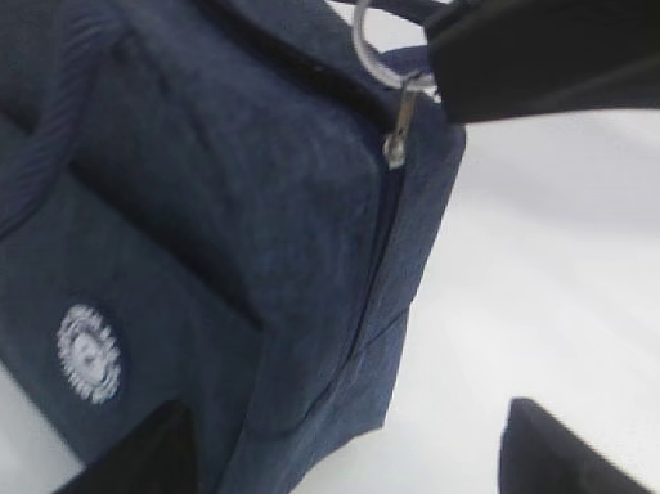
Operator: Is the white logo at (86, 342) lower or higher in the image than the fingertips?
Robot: The white logo at (86, 342) is higher in the image.
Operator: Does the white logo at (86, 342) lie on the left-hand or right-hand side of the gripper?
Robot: For the white logo at (86, 342), it's left.
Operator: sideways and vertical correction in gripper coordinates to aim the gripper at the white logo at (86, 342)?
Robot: Move 3.3 inches left and 0.9 inches down.
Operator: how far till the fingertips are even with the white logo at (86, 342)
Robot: 3.4 inches along the approach axis.
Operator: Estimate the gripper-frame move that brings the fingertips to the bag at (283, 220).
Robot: It's 0.6 inches left, 1.3 inches up and 1.6 inches forward.
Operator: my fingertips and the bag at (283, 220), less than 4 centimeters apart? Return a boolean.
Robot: false
